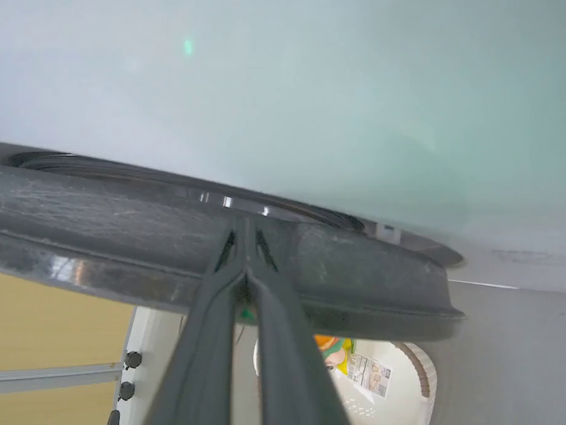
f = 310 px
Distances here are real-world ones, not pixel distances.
dist the spot at pixel 478,350 to the spot at pixel 470,401 - 85mm.
the spot at pixel 480,370 depth - 553mm.
the spot at pixel 449,393 camera distance - 570mm.
the spot at pixel 470,401 camera range - 551mm.
